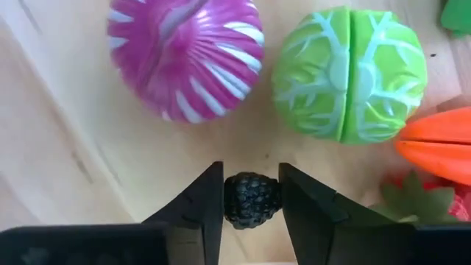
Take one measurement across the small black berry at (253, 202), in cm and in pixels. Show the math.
True span ~ 2.3 cm
Edge pixels: (253, 172), (253, 227)
Span in pixels = 227 - 172 = 55 px
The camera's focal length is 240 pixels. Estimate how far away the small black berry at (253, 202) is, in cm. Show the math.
Depth = focal length * true span / span in pixels = 240 * 2.3 / 55 = 10.0 cm
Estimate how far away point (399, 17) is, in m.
0.106
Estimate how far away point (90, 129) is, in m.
0.111
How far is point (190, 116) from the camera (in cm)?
8.1
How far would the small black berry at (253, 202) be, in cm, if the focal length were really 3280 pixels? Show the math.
Depth = focal length * true span / span in pixels = 3280 * 2.3 / 55 = 137.2 cm
